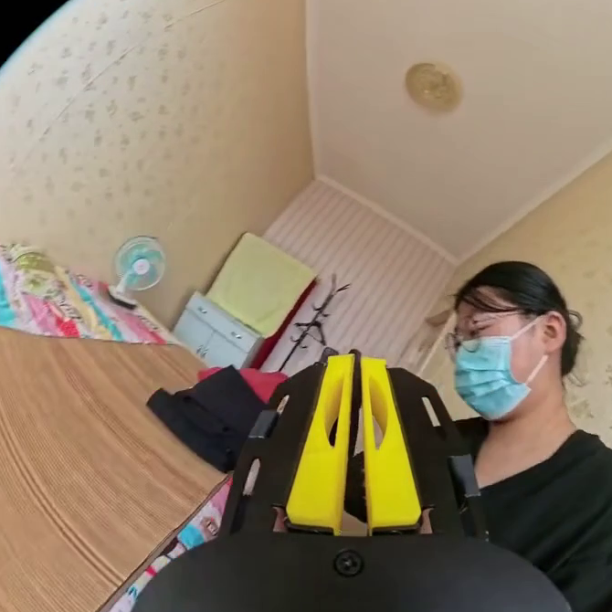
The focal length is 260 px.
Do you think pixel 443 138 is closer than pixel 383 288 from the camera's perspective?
Yes

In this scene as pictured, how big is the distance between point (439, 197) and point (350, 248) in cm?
153.8

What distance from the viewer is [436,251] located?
395.4 centimetres

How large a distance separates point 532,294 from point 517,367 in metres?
0.104

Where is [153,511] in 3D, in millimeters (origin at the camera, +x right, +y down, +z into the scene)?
(-402, 448, 434)

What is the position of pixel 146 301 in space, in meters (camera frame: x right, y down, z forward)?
(-1.798, -0.126, 2.692)

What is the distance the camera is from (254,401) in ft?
3.313

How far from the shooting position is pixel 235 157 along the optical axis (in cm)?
274.1

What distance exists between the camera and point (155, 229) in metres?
2.366

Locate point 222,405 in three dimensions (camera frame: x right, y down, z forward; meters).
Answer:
(-0.334, 0.360, 0.925)

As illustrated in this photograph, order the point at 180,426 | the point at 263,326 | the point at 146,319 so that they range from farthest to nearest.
the point at 263,326
the point at 146,319
the point at 180,426

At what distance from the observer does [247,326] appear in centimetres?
337.3

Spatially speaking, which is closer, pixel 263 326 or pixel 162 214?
pixel 162 214

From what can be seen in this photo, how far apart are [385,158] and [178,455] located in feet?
12.262

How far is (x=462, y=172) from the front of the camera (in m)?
2.502

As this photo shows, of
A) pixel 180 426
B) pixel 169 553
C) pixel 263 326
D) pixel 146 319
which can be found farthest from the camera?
pixel 263 326

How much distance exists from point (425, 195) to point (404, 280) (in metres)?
1.344

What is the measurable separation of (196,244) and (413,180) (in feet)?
9.352

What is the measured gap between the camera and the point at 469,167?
2.376 m

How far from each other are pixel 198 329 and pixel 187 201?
5.088 feet

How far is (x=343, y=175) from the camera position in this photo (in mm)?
3963

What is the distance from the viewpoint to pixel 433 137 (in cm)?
238.0
